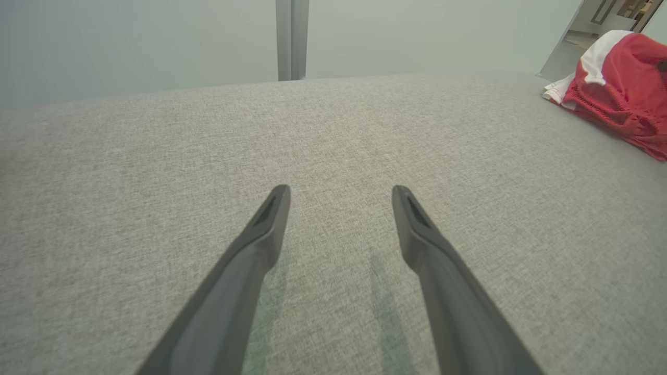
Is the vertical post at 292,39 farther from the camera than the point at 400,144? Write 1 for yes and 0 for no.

1

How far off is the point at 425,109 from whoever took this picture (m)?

0.269 meters

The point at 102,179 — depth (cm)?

13.6 centimeters

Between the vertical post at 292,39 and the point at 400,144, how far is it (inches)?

15.9 inches

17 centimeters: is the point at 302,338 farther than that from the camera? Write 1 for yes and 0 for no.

0

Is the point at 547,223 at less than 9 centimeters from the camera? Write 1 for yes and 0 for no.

0

